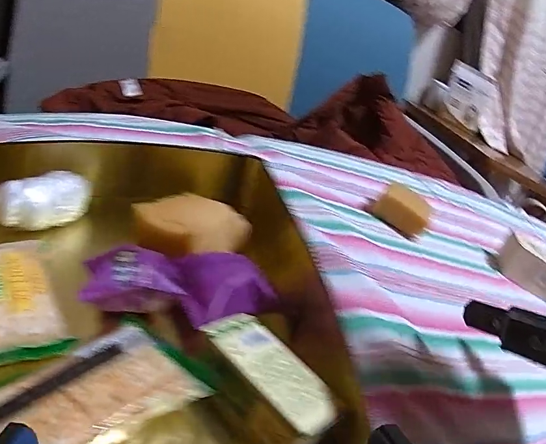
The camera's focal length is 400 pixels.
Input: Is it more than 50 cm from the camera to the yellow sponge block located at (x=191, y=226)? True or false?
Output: false
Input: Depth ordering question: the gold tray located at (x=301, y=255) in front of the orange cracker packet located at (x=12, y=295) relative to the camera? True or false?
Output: false
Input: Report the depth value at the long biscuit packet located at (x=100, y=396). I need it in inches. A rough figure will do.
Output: 6 in
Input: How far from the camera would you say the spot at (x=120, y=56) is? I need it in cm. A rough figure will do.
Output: 91 cm
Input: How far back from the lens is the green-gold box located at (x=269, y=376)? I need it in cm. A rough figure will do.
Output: 17 cm
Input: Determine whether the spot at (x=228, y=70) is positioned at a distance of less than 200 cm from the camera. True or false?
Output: true
